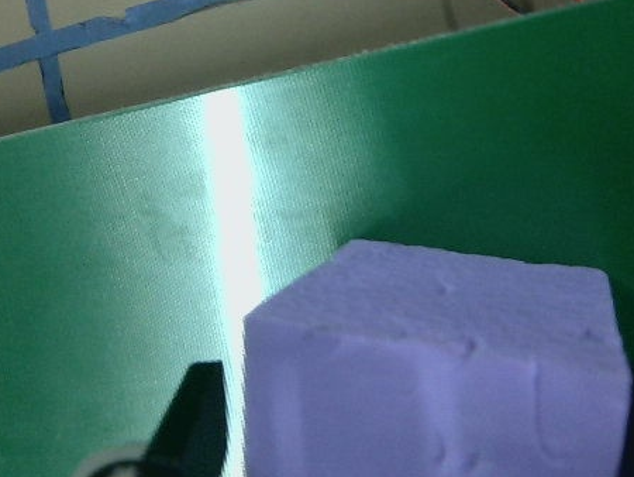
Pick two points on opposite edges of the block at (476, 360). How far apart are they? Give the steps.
Actual span ≈ 6.6 cm
Endpoints: (244, 360), (627, 360)
Span in the image = 627 - 244 = 383 px
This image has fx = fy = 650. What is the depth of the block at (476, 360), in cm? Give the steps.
Depth = focal length · actual span / span in the image = 650 · 6.6 / 383 = 11.2 cm
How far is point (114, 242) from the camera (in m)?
0.188
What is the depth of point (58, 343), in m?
0.197
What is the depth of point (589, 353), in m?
0.108
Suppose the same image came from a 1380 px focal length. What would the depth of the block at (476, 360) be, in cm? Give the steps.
Depth = focal length · actual span / span in the image = 1380 · 6.6 / 383 = 23.8 cm
